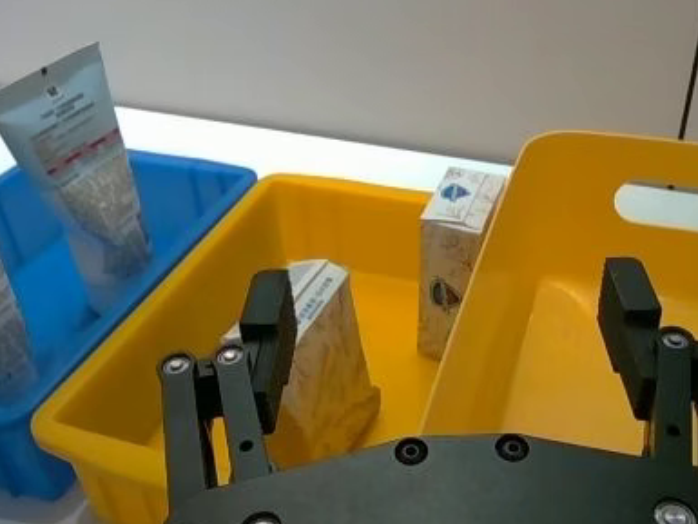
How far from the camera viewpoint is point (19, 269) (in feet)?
1.746

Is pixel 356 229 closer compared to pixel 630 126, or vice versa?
pixel 356 229

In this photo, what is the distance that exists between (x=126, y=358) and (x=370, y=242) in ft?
0.595

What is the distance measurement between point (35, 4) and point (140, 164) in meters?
0.326

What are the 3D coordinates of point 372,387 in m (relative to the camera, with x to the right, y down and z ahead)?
(0.014, 0.068, 0.397)

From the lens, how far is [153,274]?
1.348ft

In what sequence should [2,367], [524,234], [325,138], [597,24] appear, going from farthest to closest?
[325,138], [597,24], [524,234], [2,367]

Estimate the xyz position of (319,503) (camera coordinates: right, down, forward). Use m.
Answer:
(-0.004, 0.038, 0.115)

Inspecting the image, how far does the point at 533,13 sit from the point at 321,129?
9.41 inches

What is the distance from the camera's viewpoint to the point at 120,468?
308 mm

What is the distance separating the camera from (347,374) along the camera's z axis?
362mm

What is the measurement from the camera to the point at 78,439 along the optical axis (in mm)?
322

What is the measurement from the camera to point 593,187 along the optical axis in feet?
1.444

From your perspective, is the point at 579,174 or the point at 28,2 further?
the point at 28,2

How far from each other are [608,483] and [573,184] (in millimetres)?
358

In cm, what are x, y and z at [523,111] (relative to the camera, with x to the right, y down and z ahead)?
(14.9, -12.9, 59.4)

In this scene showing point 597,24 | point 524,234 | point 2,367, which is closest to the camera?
point 2,367

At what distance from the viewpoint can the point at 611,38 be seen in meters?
0.525

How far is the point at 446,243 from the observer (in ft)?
1.258

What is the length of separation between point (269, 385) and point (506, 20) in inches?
18.59

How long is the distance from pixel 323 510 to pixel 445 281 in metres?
0.291

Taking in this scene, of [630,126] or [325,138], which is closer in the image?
[630,126]

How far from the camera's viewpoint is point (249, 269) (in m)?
0.480
